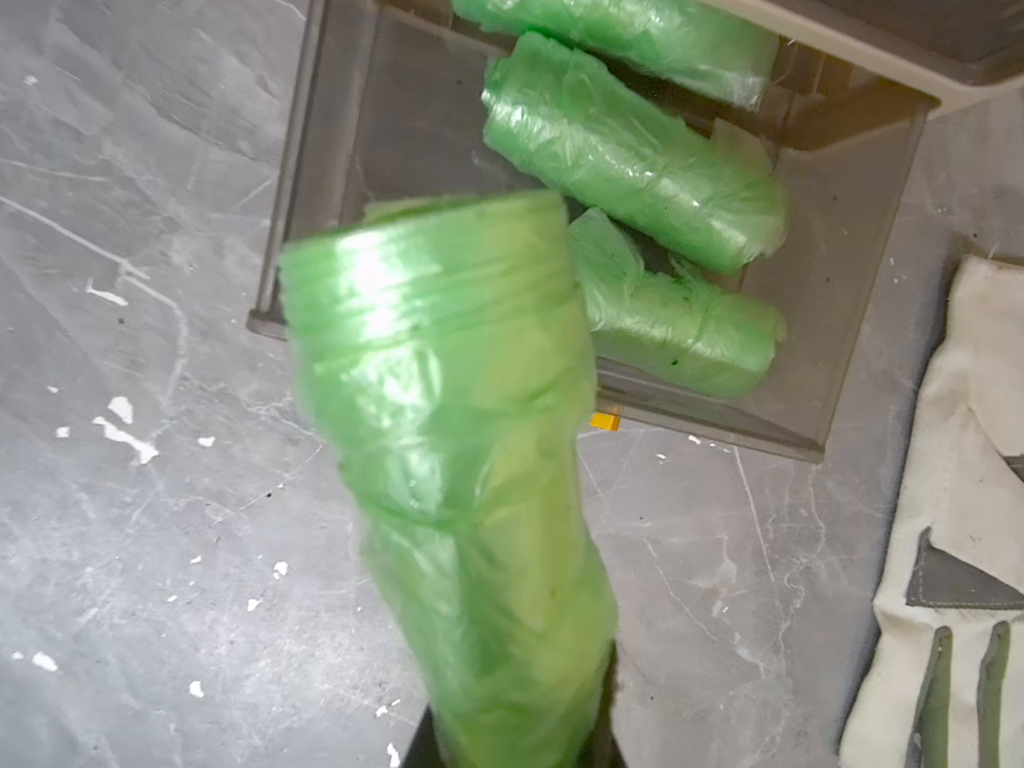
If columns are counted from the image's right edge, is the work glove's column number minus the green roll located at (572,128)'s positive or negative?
Negative
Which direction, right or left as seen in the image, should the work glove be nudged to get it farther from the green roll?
Right
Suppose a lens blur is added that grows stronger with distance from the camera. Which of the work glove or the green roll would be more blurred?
The work glove
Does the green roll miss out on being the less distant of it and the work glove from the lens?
No
